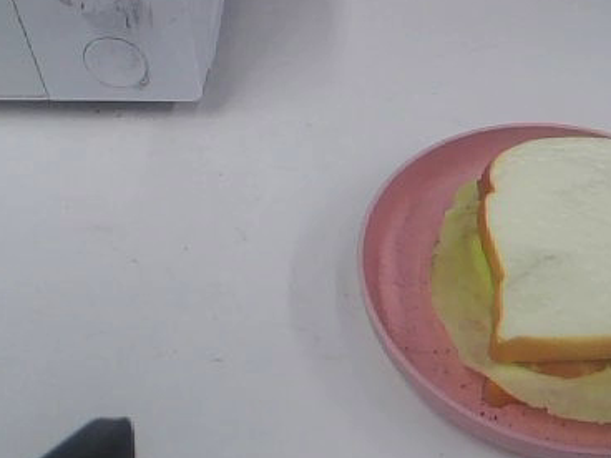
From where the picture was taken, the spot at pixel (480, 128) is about 52.1 centimeters away.
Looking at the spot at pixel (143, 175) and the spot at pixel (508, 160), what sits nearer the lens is the spot at pixel (508, 160).
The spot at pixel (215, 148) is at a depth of 51.8 centimeters.
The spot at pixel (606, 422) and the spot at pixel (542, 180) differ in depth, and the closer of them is the spot at pixel (606, 422).
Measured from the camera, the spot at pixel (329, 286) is 44.3 centimeters away.
